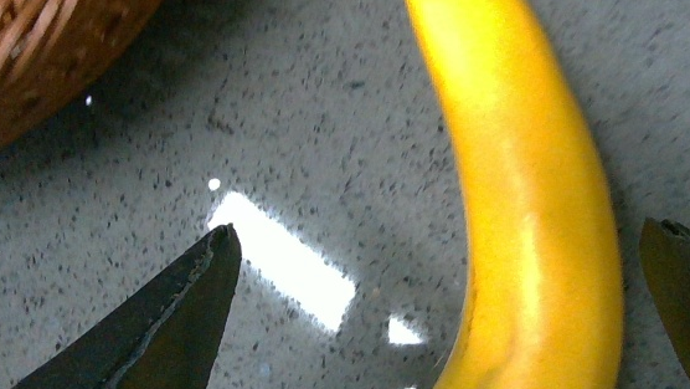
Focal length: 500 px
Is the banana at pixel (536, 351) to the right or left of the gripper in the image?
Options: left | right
right
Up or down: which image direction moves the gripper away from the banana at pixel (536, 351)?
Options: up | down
up
